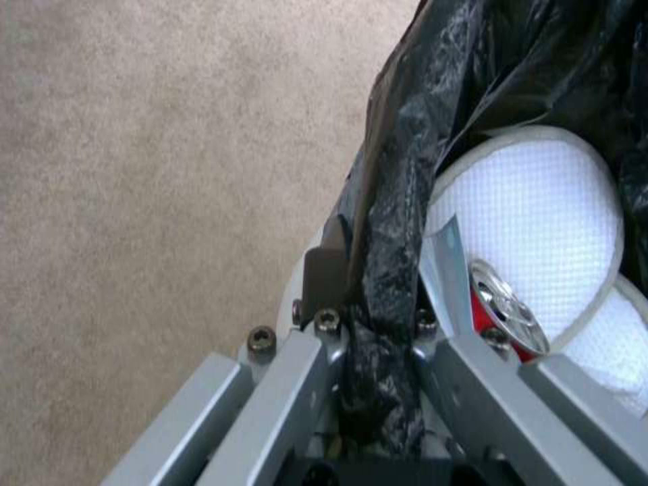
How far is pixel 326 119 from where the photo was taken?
584 mm

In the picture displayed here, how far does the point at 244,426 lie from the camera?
0.215ft

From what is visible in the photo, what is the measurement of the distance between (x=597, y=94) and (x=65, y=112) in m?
0.517

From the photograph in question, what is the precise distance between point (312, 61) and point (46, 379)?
520mm

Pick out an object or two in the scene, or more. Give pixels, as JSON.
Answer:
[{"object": "trash bin", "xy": [406, 202]}]

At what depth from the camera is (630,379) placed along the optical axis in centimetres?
19.4

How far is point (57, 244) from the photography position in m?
0.358

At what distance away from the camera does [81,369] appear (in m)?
0.333

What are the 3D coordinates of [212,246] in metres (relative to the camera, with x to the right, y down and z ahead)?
(-0.142, 0.006, 0.429)

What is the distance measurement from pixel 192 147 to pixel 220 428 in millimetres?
435

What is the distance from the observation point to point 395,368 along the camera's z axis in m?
0.089

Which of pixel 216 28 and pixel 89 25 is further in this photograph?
pixel 216 28

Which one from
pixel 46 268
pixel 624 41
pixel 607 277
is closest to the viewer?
pixel 624 41

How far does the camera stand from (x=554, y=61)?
15.3 centimetres

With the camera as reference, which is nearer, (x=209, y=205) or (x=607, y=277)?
(x=607, y=277)

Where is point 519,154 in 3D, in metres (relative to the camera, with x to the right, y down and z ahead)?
(0.113, -0.037, 0.190)

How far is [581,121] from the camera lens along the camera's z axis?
0.180 metres

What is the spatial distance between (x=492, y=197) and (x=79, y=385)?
391 mm
